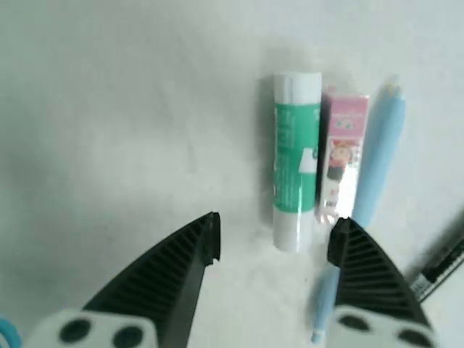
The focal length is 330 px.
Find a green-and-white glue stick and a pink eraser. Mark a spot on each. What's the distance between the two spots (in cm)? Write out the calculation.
Green-and-white glue stick: at (293, 170), depth ≈ 15.2 cm
Pink eraser: at (340, 155), depth ≈ 15.5 cm
Difference across the image ≈ 2.4 cm
Depth difference = 15.5 - 15.2 = 0.3 cm
Total distance = sqrt(difference across the image^2 + depth difference^2) = sqrt(2.4^2 + 0.3^2) = 2.4 cm
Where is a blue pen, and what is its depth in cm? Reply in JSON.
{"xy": [370, 182], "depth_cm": 16.6}
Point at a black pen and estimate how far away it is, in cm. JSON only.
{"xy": [442, 269], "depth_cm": 17.9}
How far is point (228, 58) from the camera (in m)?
0.15
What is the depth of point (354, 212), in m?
0.17
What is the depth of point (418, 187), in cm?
16.9
